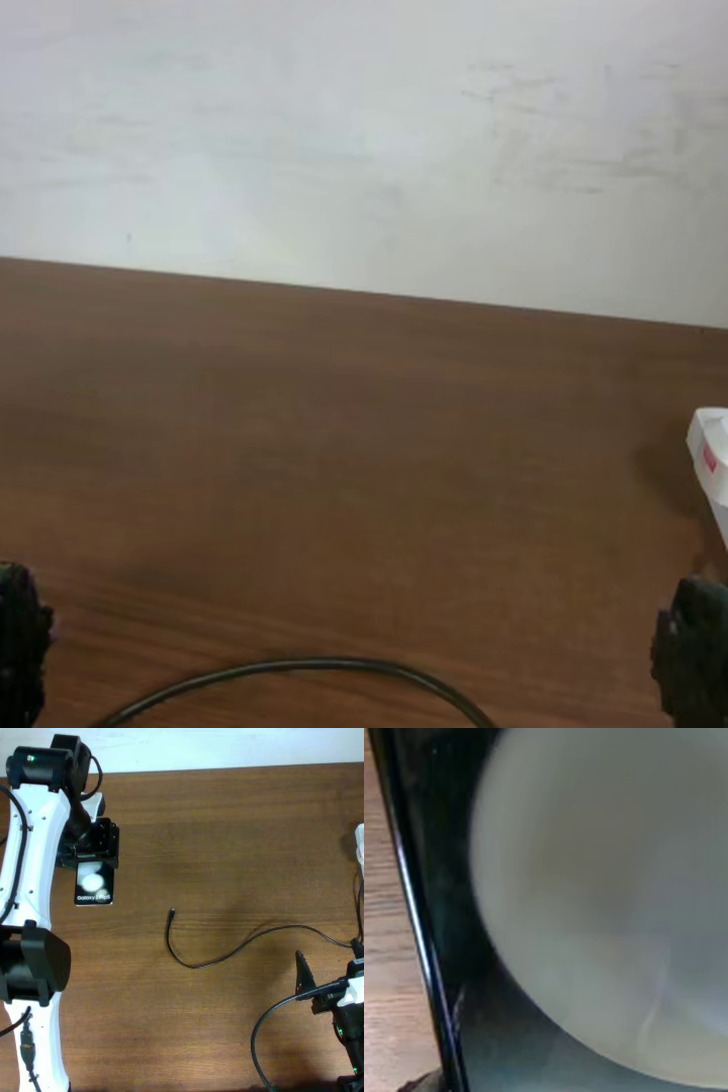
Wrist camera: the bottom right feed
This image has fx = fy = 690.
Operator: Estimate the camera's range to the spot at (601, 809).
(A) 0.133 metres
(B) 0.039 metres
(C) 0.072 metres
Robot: (C)
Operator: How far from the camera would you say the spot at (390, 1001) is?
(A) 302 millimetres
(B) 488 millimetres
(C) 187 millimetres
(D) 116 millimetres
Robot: (A)
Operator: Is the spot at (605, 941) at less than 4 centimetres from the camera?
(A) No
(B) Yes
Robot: (A)
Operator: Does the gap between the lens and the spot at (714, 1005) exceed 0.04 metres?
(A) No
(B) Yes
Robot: (B)
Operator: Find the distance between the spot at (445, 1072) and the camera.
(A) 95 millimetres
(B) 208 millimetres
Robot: (A)
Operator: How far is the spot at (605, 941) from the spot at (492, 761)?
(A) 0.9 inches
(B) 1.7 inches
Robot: (A)
